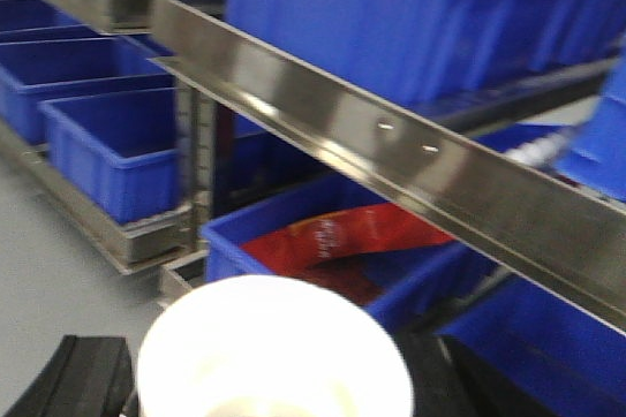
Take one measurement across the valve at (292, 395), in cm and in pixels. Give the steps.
Real size: about 4.3 cm
Opposite edges: (137, 395), (413, 395)
Size in pixels = 413 - 137 = 276 px
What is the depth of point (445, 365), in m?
0.10
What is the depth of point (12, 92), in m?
1.48
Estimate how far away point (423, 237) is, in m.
1.27
